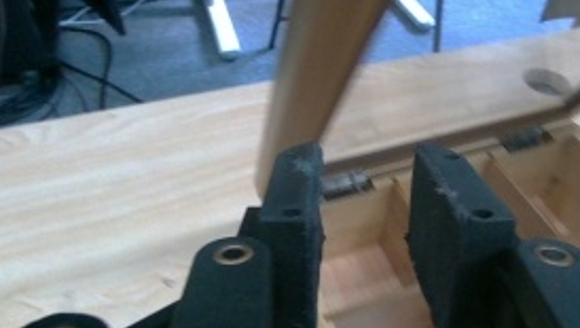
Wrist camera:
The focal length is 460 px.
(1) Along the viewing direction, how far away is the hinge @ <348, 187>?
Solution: 0.270 m.
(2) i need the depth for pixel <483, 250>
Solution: 0.072 m.
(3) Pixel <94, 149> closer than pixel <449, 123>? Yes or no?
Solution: No.
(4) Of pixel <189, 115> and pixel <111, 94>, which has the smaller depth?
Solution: Pixel <189, 115>.
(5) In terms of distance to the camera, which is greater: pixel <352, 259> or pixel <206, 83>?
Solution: Pixel <206, 83>.
